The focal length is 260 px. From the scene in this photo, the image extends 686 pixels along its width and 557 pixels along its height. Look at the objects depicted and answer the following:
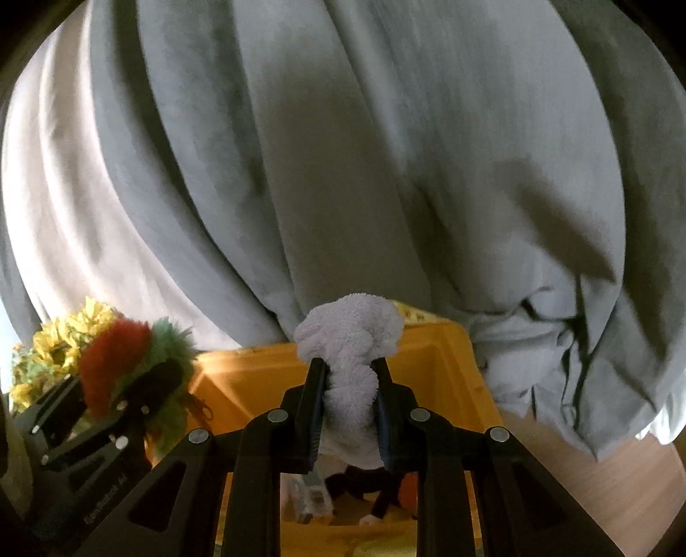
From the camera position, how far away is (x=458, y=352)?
20.0 centimetres

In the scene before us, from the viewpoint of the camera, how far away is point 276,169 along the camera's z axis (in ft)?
0.611

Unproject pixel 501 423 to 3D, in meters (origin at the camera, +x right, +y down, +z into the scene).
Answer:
(0.094, 0.079, 0.127)

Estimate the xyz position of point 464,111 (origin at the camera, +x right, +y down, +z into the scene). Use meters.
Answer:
(0.084, -0.131, 0.142)

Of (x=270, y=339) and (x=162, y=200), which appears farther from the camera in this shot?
(x=270, y=339)

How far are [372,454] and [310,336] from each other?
0.203 ft

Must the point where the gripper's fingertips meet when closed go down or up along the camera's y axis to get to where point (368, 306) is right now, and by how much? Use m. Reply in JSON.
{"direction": "up", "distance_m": 0.031}

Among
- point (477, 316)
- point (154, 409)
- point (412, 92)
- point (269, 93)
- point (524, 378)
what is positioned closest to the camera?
point (154, 409)

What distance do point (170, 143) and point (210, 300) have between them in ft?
0.592

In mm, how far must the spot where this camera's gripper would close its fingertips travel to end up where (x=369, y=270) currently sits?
120

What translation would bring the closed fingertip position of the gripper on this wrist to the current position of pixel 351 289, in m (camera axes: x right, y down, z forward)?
(0.003, -0.041, 0.115)

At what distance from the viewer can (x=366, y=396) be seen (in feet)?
0.299

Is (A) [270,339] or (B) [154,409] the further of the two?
(A) [270,339]

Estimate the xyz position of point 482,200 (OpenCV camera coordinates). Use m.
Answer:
(0.111, -0.077, 0.186)

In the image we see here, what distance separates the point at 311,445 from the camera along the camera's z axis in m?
0.068

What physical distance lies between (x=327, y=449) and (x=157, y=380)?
99mm

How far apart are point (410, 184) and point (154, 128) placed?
11.11 inches

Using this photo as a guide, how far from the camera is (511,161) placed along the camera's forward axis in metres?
0.142

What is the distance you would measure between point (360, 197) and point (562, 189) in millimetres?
156

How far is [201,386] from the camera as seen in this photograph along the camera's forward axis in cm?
25.2

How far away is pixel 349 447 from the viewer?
9.3 centimetres

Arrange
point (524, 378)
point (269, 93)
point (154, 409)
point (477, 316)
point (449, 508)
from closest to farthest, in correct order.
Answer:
point (449, 508)
point (154, 409)
point (269, 93)
point (524, 378)
point (477, 316)

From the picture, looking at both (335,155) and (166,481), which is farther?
(335,155)

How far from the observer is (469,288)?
0.947 feet

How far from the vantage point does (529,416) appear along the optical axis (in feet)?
0.812

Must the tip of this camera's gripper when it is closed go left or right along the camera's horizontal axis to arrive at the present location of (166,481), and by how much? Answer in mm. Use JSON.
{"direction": "left", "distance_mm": 47}

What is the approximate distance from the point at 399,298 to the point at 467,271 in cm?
8.8
